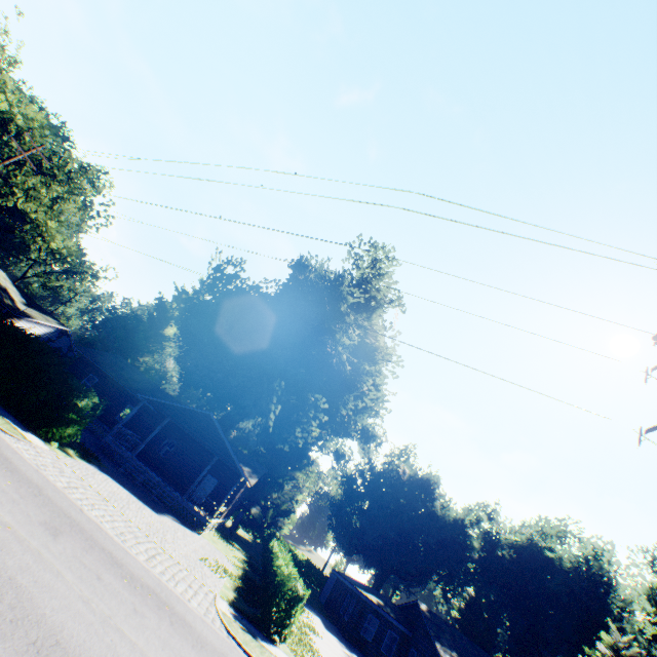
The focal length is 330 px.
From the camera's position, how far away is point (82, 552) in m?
9.16

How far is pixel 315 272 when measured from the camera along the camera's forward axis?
44.2 m

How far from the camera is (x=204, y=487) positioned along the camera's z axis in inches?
1123

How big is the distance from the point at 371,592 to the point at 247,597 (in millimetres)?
21191

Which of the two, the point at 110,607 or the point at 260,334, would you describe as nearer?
the point at 110,607

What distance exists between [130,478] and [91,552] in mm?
15933

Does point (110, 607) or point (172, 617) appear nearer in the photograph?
point (110, 607)

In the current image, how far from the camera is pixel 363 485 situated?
5256 centimetres

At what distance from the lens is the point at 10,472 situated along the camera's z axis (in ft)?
34.1

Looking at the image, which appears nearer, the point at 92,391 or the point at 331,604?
the point at 92,391

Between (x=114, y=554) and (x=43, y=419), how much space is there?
36.3ft

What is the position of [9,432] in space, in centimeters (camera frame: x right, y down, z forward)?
(-1296, 423, 1335)

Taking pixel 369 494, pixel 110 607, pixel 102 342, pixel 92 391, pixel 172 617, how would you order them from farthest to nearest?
pixel 369 494
pixel 102 342
pixel 92 391
pixel 172 617
pixel 110 607

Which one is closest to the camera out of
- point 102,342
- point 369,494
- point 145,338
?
point 102,342

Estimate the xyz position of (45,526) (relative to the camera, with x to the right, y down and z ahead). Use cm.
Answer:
(-777, 543, 902)

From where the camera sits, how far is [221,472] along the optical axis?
2925cm

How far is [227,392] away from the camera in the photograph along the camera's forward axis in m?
31.3

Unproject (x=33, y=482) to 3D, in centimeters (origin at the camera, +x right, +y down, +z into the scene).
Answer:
(-980, 513, 1091)

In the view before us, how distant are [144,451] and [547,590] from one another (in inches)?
1633

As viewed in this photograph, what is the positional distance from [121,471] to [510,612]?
143ft

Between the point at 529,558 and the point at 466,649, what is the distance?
16297 millimetres

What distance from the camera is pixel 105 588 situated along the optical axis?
8352 mm

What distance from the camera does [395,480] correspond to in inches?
1949
